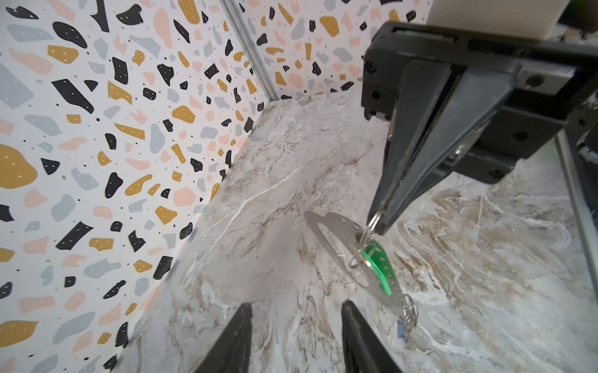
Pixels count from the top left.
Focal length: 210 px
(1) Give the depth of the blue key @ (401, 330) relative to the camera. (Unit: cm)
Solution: About 29.2 cm from the camera.
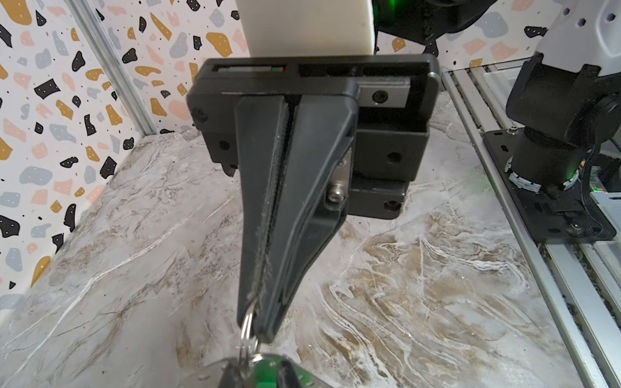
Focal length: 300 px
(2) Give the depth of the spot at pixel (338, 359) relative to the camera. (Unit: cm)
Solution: About 31.9 cm from the camera.
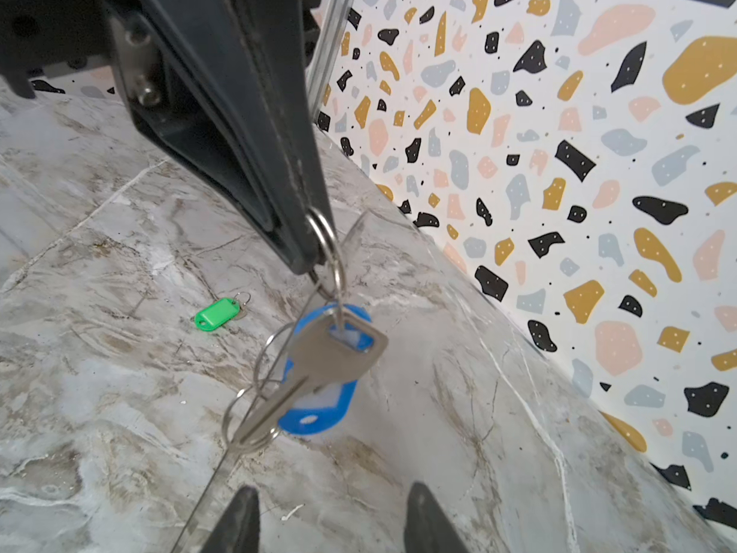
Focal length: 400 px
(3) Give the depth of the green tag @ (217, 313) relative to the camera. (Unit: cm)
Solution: About 36.8 cm from the camera.
